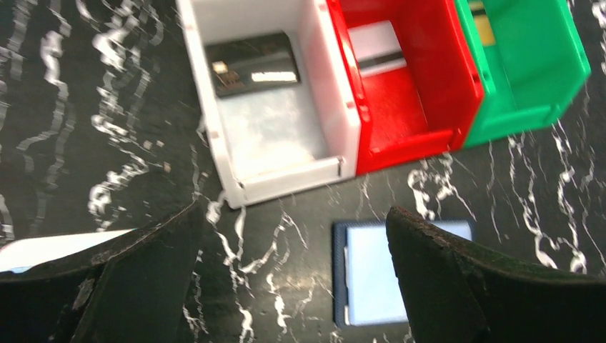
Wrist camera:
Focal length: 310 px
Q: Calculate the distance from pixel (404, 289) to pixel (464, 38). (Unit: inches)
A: About 10.0 inches.
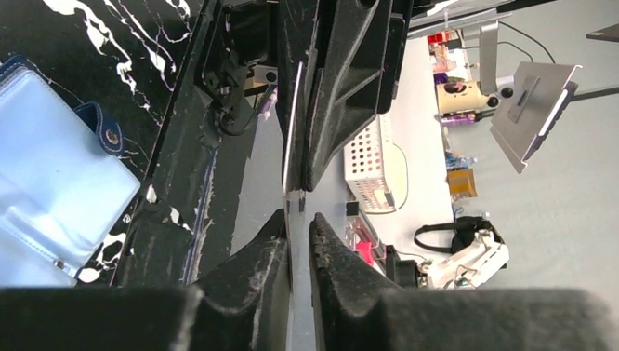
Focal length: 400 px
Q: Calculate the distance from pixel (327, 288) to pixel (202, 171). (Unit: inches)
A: About 12.2 inches.
